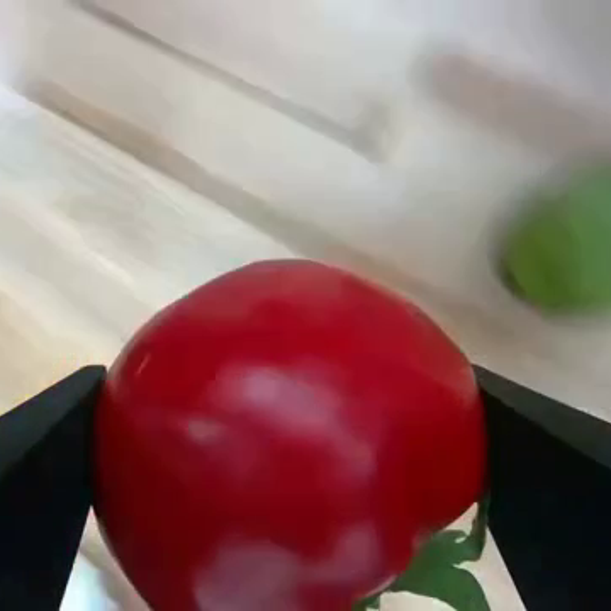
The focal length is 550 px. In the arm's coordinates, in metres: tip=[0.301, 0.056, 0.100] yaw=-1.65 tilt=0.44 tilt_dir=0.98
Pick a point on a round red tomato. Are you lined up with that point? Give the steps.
Round red tomato: pixel (285, 433)
Where the gripper would land: (291, 394)
Gap right in the picture ~ 0.010 m
Gap up in the picture ~ 0.006 m (as if seen from straight overhead; perspective puts the point's pixel below the landing spot)
Picture right, in the arm's axes = (cos(yaw), sin(yaw)) = (cos(-1.65), sin(-1.65)) = (-0.079, -0.997)
Picture up, in the arm's axes = (-sin(yaw), cos(yaw)) = (0.997, -0.079)
Move = gap right * picture right + gap up * picture up = 0.010 * (-0.079, -0.997) + 0.006 * (0.997, -0.079) = (0.005, -0.010) m
New position = tip + move = (0.301, 0.056) + (0.005, -0.010) = (0.306, 0.046) m
Length of the move = sqrt(0.005**2 + (-0.010)**2) = 0.011 m
Lined up (within 0.02 m)? 0.011 < 0.02, so yes
